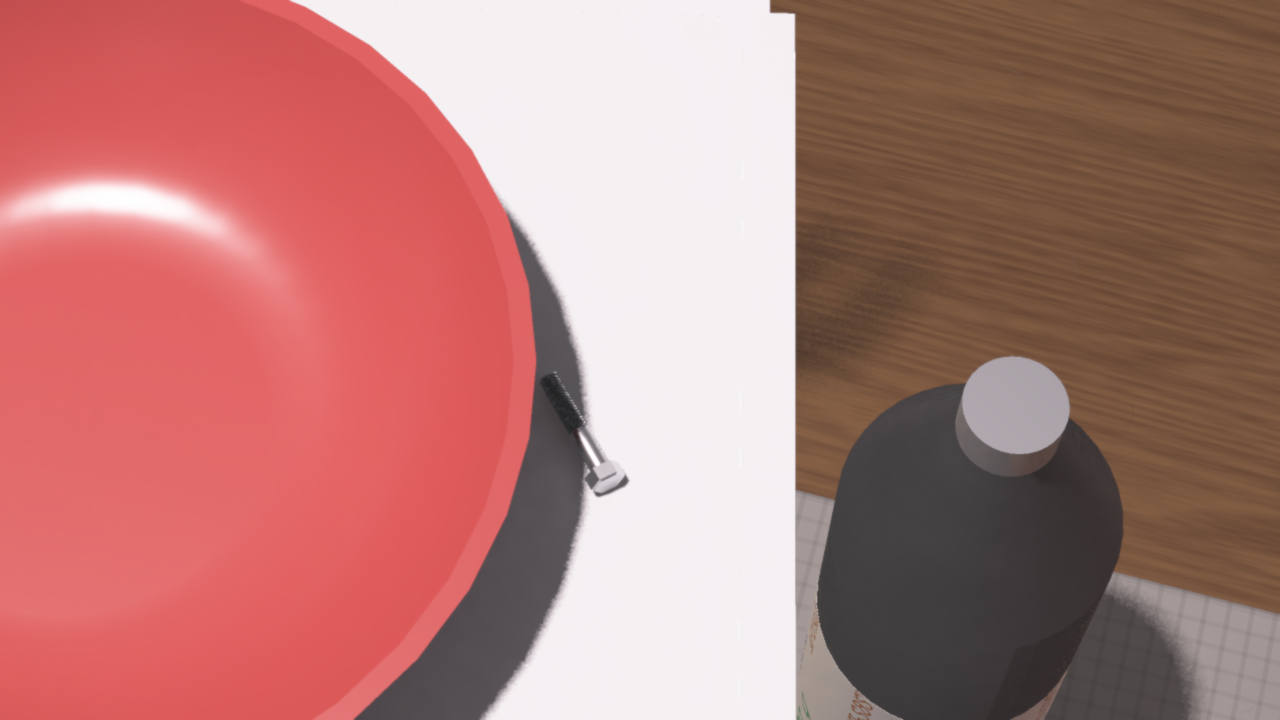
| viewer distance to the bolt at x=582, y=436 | 38.3cm |
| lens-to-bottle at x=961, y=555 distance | 79.1cm |
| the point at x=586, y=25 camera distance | 41.7cm |
